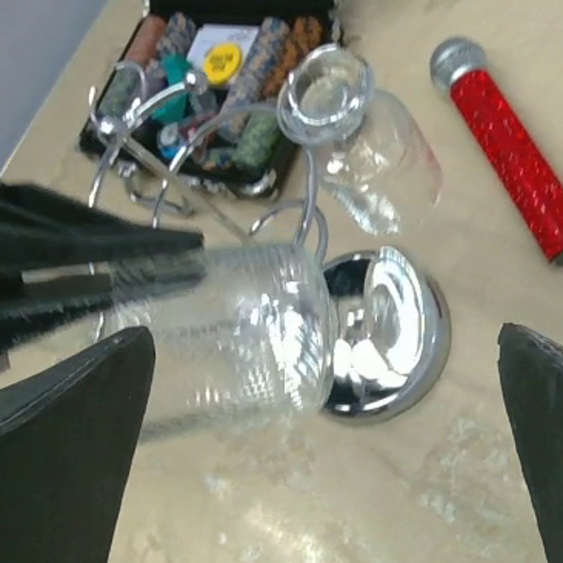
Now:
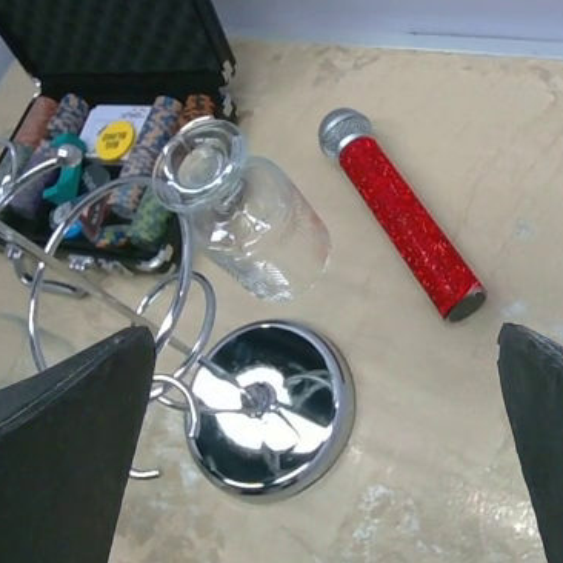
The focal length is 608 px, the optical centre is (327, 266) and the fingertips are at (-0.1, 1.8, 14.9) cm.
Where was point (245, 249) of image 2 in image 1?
[362, 183]
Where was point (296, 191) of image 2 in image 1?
[415, 127]
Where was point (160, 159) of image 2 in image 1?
[285, 88]
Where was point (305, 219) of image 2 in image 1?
[422, 155]
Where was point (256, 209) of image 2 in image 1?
[374, 143]
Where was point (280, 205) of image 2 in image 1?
[397, 139]
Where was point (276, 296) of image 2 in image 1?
[385, 230]
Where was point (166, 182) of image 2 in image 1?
[292, 112]
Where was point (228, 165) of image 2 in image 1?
[354, 98]
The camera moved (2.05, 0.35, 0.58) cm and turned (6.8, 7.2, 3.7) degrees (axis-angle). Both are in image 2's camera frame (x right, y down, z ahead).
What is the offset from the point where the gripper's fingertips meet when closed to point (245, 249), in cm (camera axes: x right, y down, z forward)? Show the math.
Same point in image 1: (362, 183)
Lens distortion: small
With the camera's turn undone = (362, 183) rotated by (-6.8, -7.2, -3.7) degrees = (282, 256)
Parallax in x = 282 − 245 = 37 px
Pixels from centre = 282 − 327 = -45 px
Depth = (focal length × move right − pixels from centre × move ahead) ÷ parallax = (608 × 2.05 − (-45) × 0.58) ÷ 37 = (1246.4 − (-26.1)) ÷ 37 = 1272.5 ÷ 37 = 34.4 cm
Right of the camera = (x − centre x) × depth ÷ focal length = (245 − 327) × 34.4 ÷ 608 = -4.6 cm
Down from the camera = (y − centre y) × depth ÷ focal length = (249 − 266) × 34.4 ÷ 608 = -1.0 cm
Offset = (right, down, depth) − fingertips = (-4.6, -1.0, 34.4) − (-0.1, 1.8, 14.9) = (-4.5, -2.8, 19.5) cm
If I closed now, would that point be between the fingertips? no
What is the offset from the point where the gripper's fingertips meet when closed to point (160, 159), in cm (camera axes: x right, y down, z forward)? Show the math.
Same point in image 1: (285, 88)
Lens distortion: small
With the camera's turn undone = (285, 88) rotated by (-6.8, -7.2, -3.7) degrees = (200, 167)
Parallax in x = 200 − 160 = 40 px
Pixels from centre = 200 − 327 = -127 px
Depth = (focal length × move right − pixels from centre × move ahead) ÷ parallax = (608 × 2.05 − (-127) × 0.58) ÷ 40 = (1246.4 − (-73.66)) ÷ 40 = 1320.06 ÷ 40 = 33.0 cm
Right of the camera = (x − centre x) × depth ÷ focal length = (160 − 327) × 33.0 ÷ 608 = -9.1 cm
Down from the camera = (y − centre y) × depth ÷ focal length = (159 − 266) × 33.0 ÷ 608 = -5.8 cm
Offset = (right, down, depth) − fingertips = (-9.1, -5.8, 33.0) − (-0.1, 1.8, 14.9) = (-9.0, -7.6, 18.1) cm
If I closed now, would that point be between the fingertips? no
